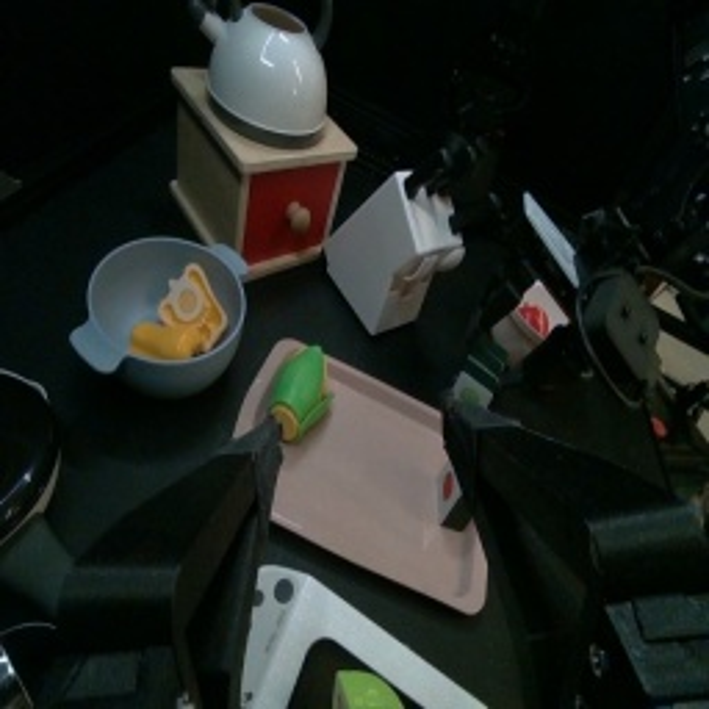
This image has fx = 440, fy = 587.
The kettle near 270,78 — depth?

45.0 cm

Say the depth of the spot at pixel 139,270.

43.1 cm

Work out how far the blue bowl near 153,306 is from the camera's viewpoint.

44.4 cm

